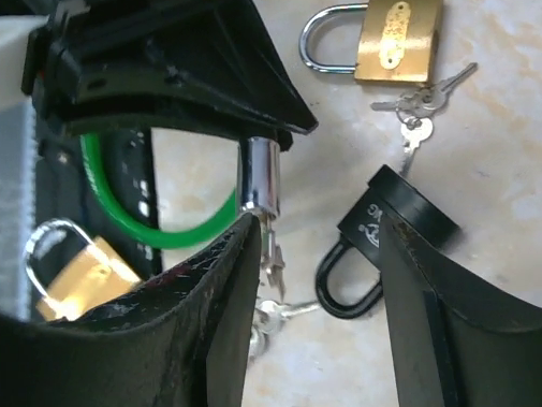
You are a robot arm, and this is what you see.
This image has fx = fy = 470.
### Along the tool's pointing axis, how far past the tip is the brass padlock near 404,15? I need it in metres.
0.189

### Along the tool's pointing axis, how far past the tip is the black padlock near 391,199? I need it in metres.
0.070

### Along the tool's pointing axis, how far past the tip is the small key near 420,133? I need it in metres.
0.121

